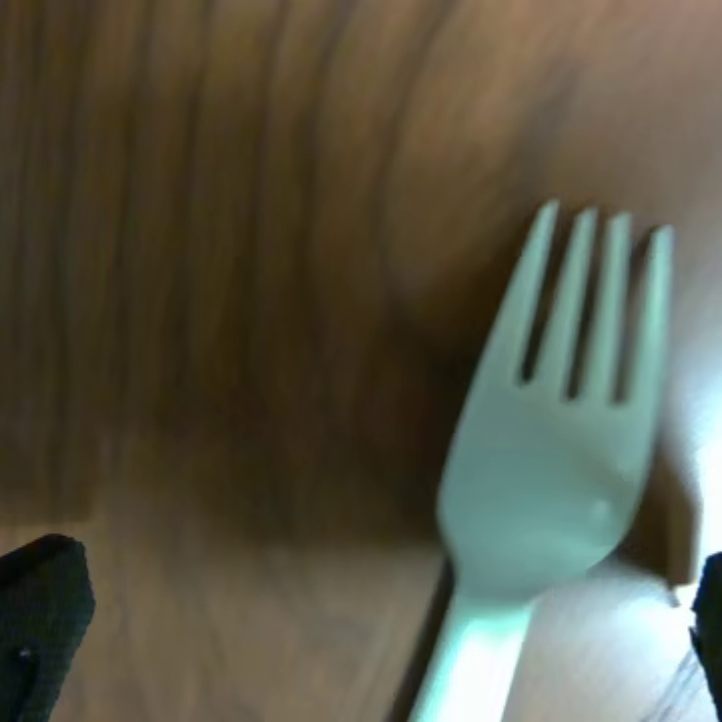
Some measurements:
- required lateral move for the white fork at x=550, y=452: right
